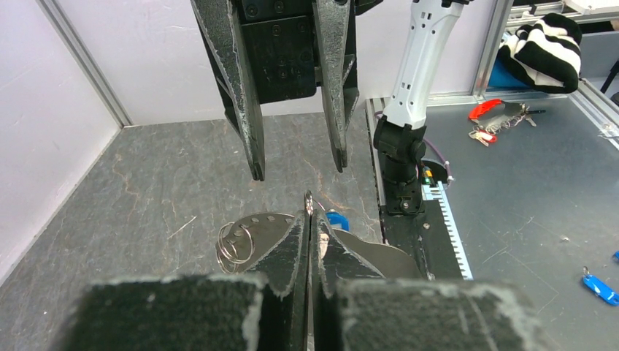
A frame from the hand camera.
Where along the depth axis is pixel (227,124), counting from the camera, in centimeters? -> The camera is 86.5 cm from pixel (227,124).
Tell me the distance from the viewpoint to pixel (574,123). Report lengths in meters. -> Approximately 0.720 m.
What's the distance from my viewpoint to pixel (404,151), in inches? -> Around 21.7 in.
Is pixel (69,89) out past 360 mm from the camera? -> Yes.
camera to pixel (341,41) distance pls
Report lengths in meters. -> Close to 0.147 m.
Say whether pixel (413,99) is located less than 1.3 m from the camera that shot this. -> Yes.
